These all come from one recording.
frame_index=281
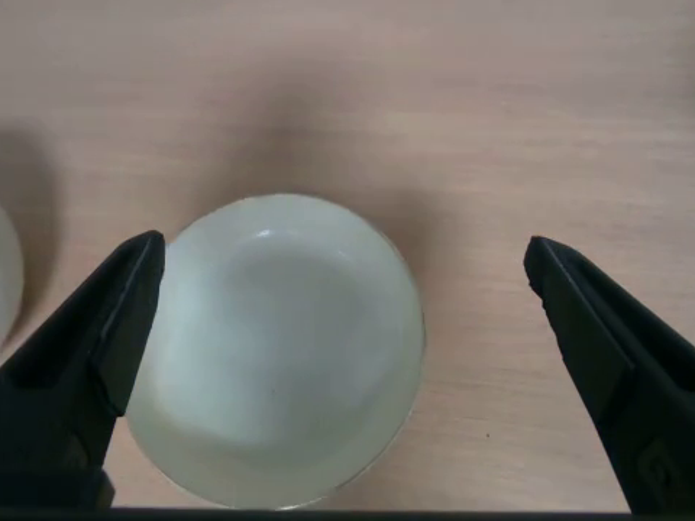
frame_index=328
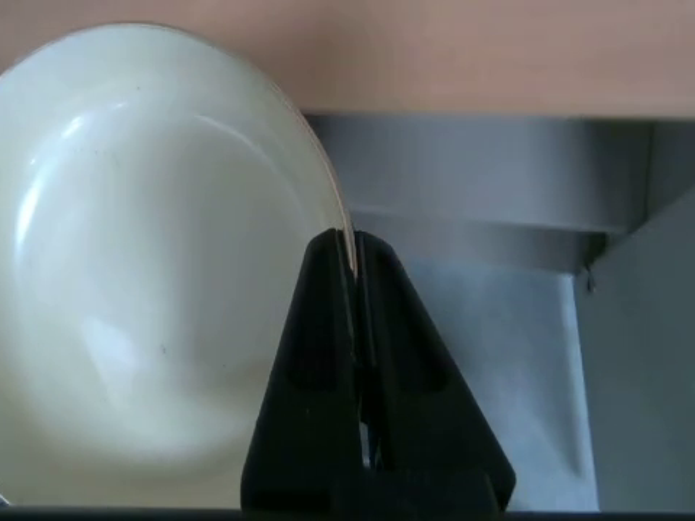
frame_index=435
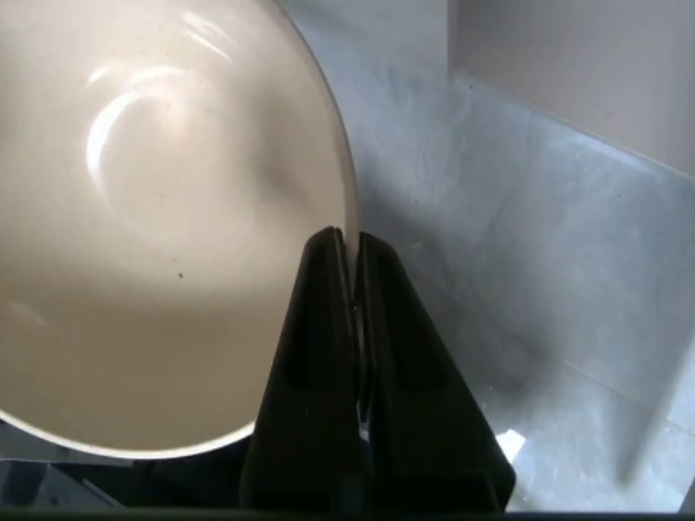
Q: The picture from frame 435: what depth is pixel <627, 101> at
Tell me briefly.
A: Pixel <627, 101> sits about 52.1 cm away.
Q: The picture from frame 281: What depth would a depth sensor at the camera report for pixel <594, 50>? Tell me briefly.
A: Looks like 29.9 cm.
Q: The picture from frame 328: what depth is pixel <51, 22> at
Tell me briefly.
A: I'd estimate 39.1 cm.
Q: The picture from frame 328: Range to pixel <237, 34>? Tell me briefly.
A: 32.9 cm.
